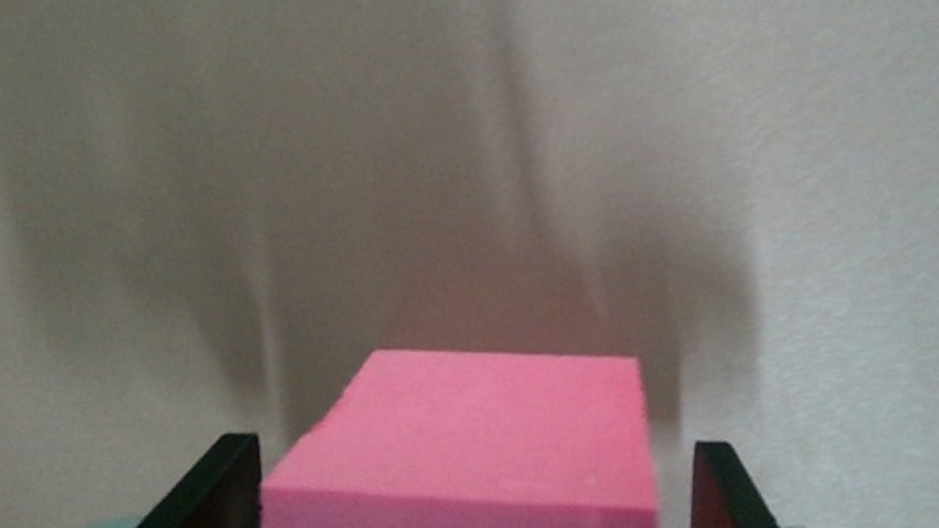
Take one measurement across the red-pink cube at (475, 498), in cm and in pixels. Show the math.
True size: about 5.9 cm
Opposite edges: (264, 498), (655, 498)
Size in pixels = 655 - 264 = 391 px
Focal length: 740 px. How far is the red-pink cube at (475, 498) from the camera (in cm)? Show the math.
Depth = focal length * true size / size in pixels = 740 * 5.9 / 391 = 11.2 cm
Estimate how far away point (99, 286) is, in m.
0.169
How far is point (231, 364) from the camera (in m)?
0.169
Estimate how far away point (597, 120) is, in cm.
15.4
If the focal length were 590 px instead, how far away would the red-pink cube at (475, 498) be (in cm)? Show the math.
Depth = focal length * true size / size in pixels = 590 * 5.9 / 391 = 8.9 cm
